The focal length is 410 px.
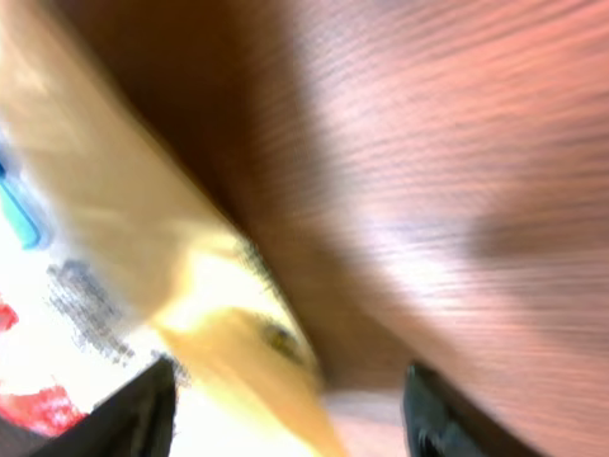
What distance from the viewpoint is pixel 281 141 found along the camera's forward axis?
4.45 inches

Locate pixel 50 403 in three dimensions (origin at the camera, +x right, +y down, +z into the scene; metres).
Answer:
(-0.213, 0.146, 0.335)

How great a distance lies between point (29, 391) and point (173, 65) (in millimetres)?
341

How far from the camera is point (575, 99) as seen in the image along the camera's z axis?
74 mm

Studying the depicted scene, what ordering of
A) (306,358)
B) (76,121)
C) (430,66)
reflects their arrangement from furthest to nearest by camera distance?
(306,358) → (76,121) → (430,66)

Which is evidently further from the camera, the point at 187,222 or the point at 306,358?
the point at 306,358

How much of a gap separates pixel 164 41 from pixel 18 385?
345 millimetres

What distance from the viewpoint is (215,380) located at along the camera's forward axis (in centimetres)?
12.8

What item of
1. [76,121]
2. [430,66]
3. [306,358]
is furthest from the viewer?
[306,358]

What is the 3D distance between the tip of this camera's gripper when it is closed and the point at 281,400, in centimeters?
4.4

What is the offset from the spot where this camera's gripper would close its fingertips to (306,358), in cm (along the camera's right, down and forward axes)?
(0.4, 1.1, 5.0)

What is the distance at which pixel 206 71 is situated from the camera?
0.11 meters

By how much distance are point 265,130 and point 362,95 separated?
0.102 feet

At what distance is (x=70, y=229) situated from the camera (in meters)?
0.11

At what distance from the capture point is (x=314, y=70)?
97mm

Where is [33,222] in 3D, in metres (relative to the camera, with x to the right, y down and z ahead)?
(-0.079, -0.002, 0.116)

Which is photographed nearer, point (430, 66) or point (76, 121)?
point (430, 66)

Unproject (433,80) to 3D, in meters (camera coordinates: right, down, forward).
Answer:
(0.026, -0.030, 0.084)

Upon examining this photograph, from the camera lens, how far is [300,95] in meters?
0.10

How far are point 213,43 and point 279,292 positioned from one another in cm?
8.5

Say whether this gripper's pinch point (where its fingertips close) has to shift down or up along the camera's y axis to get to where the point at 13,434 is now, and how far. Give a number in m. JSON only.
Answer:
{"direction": "down", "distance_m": 0.262}

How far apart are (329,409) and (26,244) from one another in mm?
132

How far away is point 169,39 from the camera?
0.374 ft

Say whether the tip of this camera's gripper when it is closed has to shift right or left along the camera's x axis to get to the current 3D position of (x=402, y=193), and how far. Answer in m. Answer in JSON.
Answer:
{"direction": "right", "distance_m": 0.028}

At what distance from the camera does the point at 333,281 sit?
13.2 cm

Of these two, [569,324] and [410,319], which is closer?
[569,324]

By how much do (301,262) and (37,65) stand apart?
0.302ft
